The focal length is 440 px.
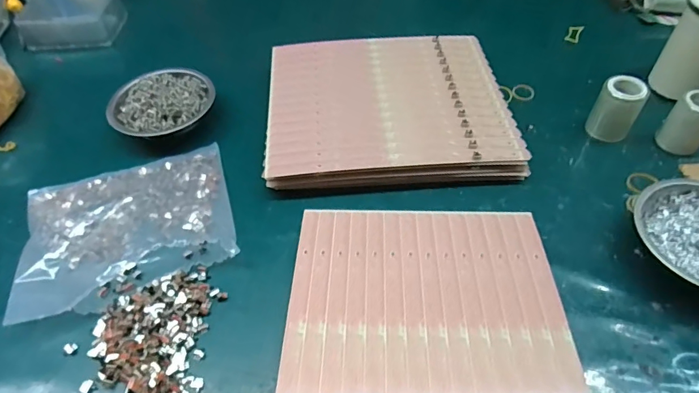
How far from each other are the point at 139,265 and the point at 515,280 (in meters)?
0.364

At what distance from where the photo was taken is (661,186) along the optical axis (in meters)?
0.433

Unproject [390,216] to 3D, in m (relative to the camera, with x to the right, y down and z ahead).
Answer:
(0.043, 0.021, 0.464)

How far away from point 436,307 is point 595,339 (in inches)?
5.40

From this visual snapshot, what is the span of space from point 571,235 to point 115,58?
0.730m

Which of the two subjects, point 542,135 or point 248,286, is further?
point 542,135

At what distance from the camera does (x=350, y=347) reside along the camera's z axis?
366 mm

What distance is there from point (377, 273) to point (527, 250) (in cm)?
14.8

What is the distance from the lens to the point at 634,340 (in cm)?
37.4

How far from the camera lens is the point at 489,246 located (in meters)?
0.432

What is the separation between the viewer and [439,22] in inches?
32.06

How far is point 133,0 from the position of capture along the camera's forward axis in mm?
817

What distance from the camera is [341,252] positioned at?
0.433 meters

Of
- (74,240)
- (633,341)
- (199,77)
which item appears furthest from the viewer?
(199,77)

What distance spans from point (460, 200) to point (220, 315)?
272mm

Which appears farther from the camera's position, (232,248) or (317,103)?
(317,103)

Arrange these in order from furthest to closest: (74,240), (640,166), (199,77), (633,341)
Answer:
(199,77), (640,166), (74,240), (633,341)

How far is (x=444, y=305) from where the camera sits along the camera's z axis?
388mm

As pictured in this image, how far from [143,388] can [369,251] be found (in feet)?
0.742

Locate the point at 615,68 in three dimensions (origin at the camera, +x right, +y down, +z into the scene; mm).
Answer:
(365, -176, 601)

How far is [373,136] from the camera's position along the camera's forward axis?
492 mm

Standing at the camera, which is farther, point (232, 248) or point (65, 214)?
point (65, 214)

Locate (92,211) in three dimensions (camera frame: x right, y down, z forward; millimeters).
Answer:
(-278, 16, 473)
